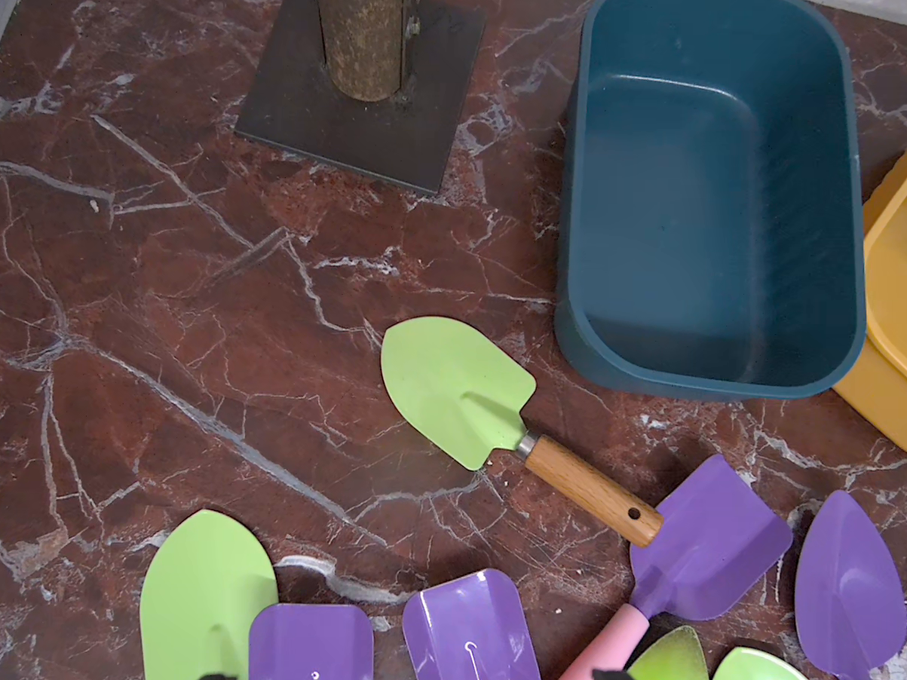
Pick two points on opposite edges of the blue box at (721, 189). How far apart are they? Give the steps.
True size: about 17.1 cm
Opposite edges: (562, 181), (860, 196)
Size in pixels = sqrt((860 - 562)^2 + (196 - 181)^2) = 298 px
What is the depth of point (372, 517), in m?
0.308
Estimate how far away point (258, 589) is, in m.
0.293
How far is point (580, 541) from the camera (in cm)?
31.4
